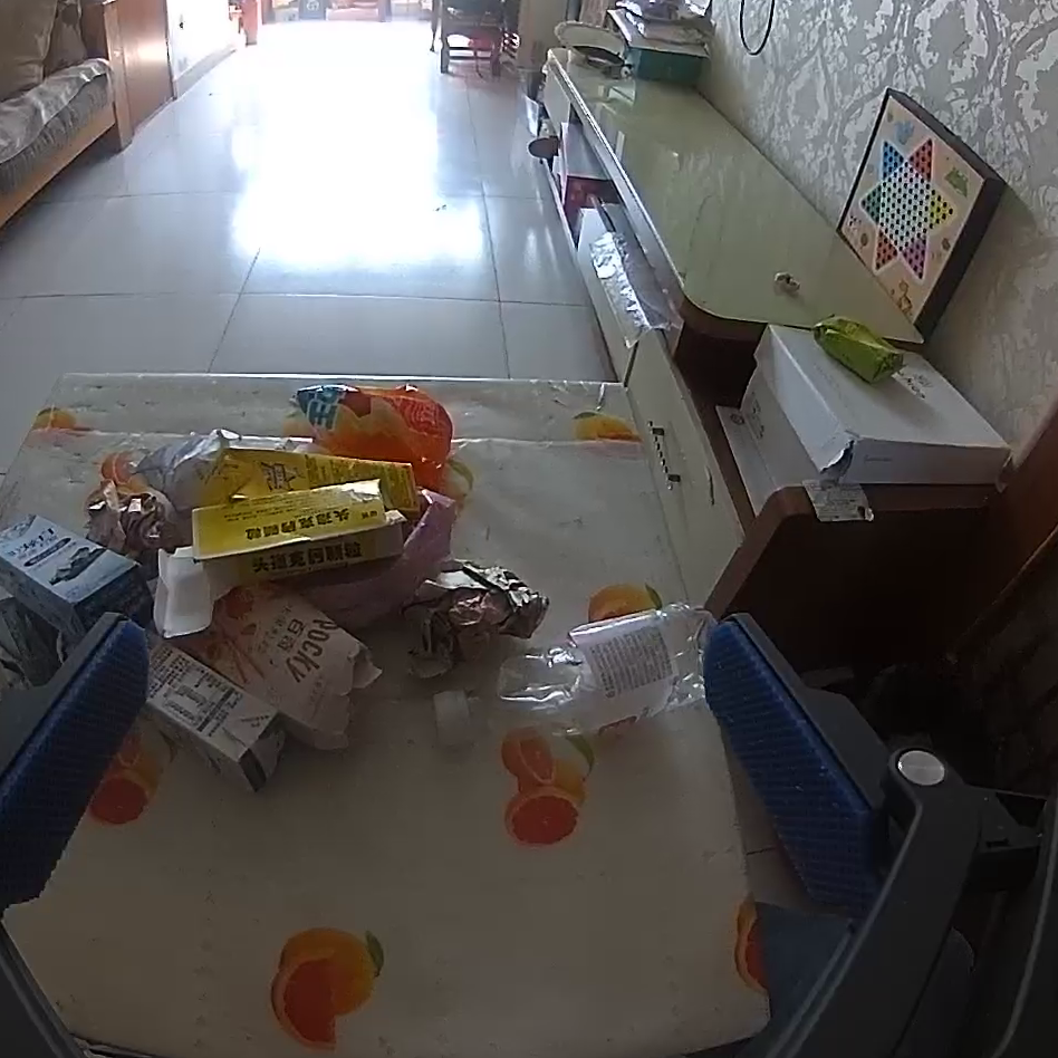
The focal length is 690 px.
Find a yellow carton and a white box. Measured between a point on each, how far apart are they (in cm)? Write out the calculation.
Yellow carton: at (317, 515), depth ≈ 37.2 cm
White box: at (906, 429), depth ≈ 64.2 cm
Gap in the image plane ≈ 60.4 cm
Depth gap = 64.2 - 37.2 = 27.0 cm
Straight-line distance = √(gap in the image plane² + depth gap²) = √(60.4² + 27.0²) = 66.2 cm
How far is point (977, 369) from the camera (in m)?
0.73
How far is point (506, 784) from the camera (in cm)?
35.7
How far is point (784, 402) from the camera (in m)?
0.74
